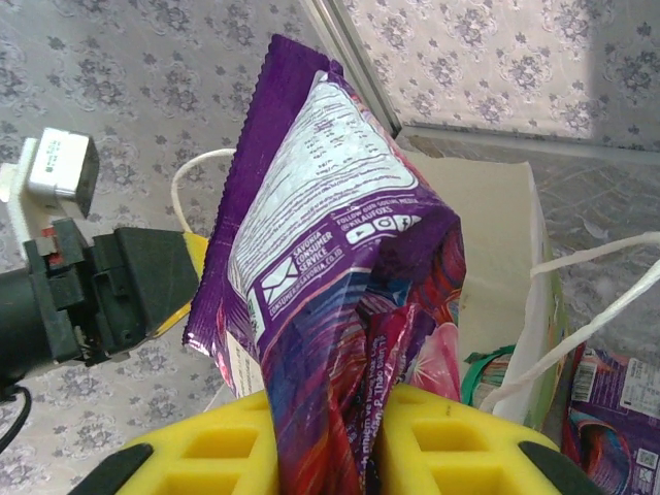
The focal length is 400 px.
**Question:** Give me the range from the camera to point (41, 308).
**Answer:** 17.6 cm

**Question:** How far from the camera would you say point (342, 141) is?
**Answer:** 9.2 cm

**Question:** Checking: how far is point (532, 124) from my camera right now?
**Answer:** 54.9 cm

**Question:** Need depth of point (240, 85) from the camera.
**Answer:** 52.6 cm

